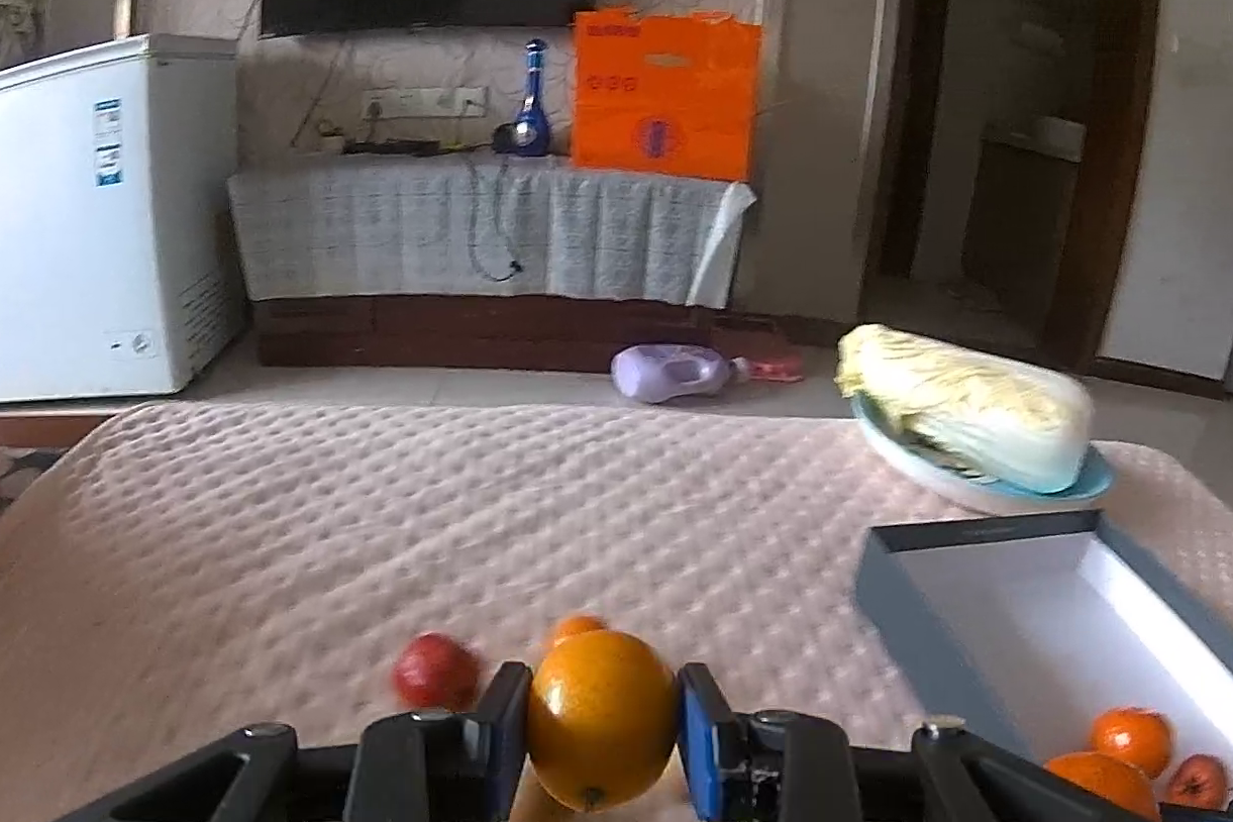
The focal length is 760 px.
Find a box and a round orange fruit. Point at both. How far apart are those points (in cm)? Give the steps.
Box: pixel (1024, 626), depth ≈ 35.2 cm
Round orange fruit: pixel (604, 703), depth ≈ 12.8 cm
Gap across the image ≈ 22.3 cm
Depth gap = 35.2 - 12.8 = 22.4 cm
Total distance = √(gap across the image² + depth gap²) = √(22.3² + 22.4²) = 31.6 cm
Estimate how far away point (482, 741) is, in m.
0.104
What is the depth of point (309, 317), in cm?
174.3
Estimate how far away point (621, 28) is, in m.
1.406
